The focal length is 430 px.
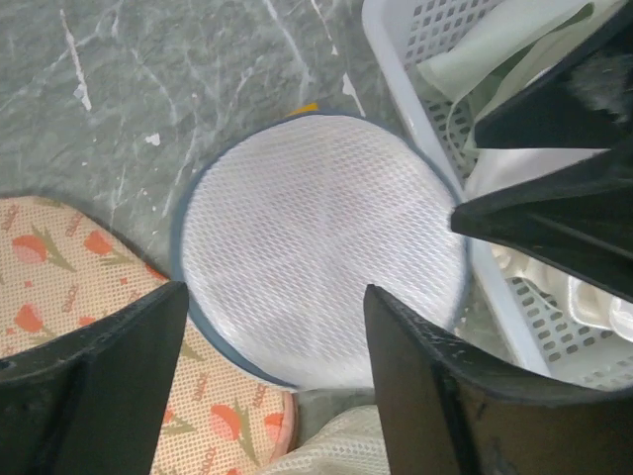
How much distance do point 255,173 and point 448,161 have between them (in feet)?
0.390

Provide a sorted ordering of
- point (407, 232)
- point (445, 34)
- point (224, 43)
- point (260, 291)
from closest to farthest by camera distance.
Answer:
point (260, 291), point (407, 232), point (445, 34), point (224, 43)

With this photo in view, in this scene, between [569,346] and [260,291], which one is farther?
[569,346]

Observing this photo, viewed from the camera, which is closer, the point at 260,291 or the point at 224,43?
the point at 260,291

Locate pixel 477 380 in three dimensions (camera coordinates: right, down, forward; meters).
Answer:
(0.026, 0.023, 0.070)

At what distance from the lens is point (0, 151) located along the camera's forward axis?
1.165 ft

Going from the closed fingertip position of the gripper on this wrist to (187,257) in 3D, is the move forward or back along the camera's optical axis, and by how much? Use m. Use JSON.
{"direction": "forward", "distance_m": 0.066}

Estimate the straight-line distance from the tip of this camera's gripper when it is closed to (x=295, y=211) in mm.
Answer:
99

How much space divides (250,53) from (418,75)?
15.2cm

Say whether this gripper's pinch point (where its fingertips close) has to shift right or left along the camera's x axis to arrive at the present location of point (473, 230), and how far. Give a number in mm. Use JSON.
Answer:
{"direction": "right", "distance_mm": 83}

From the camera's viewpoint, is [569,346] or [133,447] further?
[569,346]

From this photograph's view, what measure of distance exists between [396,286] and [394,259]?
16 millimetres

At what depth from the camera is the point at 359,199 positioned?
0.249 meters

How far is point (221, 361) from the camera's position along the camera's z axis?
1.037 ft

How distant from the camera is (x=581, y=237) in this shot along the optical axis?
0.537ft

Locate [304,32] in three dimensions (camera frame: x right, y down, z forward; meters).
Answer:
(-0.012, -0.188, 0.391)

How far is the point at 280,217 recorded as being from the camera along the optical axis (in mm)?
239

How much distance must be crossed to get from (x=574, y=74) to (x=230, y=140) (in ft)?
0.858

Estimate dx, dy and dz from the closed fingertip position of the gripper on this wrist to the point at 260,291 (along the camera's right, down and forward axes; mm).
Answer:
(-14, 9, 68)

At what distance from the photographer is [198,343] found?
0.313 metres

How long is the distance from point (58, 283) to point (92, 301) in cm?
3.1

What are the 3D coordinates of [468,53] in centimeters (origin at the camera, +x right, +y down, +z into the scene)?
(10.7, -12.9, 30.6)

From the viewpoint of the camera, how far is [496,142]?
0.730 ft

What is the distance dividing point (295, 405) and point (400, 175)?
0.629 feet

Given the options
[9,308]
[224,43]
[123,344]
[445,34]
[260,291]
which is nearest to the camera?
[123,344]

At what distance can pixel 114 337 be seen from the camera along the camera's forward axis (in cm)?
9.0

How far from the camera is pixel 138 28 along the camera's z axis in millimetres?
382
